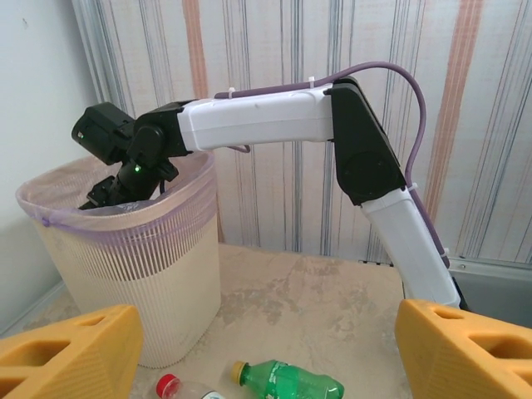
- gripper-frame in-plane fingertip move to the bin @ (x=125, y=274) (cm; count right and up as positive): -18.3, -20.4
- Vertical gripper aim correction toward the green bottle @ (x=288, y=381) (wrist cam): down
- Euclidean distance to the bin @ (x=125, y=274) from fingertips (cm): 38.0
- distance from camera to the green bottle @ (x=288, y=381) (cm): 44.0
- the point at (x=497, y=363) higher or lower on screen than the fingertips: lower
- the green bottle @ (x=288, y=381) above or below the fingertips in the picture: below
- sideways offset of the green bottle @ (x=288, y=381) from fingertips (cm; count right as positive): 3.2
